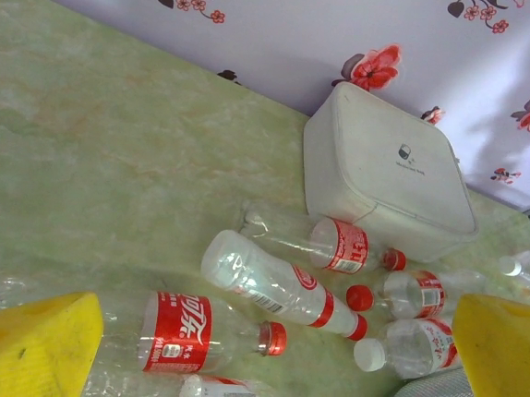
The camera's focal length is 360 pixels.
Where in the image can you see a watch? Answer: No watch in view
